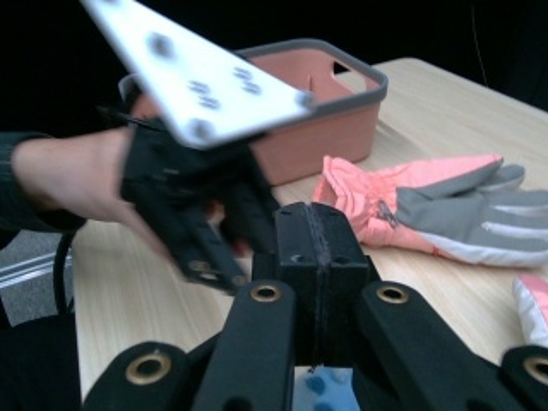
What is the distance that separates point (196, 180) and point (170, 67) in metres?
0.061

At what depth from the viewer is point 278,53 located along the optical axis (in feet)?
1.657

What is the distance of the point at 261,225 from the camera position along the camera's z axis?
0.683ft

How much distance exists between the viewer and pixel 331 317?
75 millimetres

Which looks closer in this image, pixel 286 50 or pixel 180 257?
pixel 180 257

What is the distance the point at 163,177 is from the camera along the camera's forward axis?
0.593 feet

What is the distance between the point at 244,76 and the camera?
0.157 metres

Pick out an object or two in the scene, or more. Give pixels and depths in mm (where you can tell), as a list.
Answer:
- pink tub (319, 52): 499 mm
- light blue glove (322, 389)
- pink-and-grey glove (437, 209): 309 mm

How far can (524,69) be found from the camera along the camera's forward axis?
118.5 centimetres

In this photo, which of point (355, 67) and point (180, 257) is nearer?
point (180, 257)

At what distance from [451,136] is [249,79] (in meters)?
0.388

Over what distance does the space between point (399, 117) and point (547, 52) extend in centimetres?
95.6

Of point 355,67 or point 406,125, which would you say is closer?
point 355,67

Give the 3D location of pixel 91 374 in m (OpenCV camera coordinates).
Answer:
(-0.128, 0.118, 0.258)

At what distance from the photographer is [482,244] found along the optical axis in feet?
0.975

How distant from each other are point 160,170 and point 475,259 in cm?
25.3

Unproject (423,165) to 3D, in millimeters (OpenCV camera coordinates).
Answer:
(147, -40, 366)

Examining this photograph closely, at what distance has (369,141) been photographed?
0.424 m
